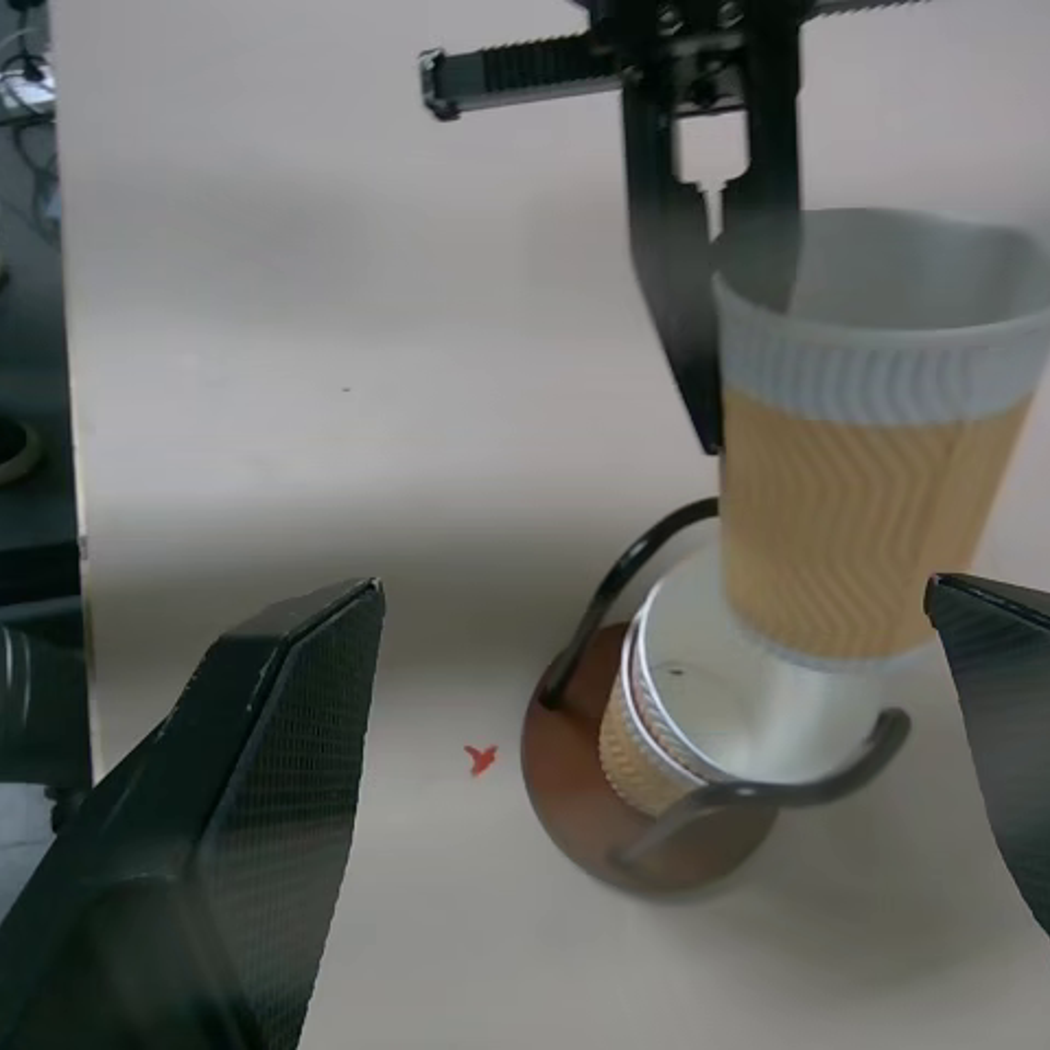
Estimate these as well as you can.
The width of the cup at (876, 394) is 5.8cm.
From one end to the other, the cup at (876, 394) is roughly 9.6cm.
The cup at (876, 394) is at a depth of 15.0cm.
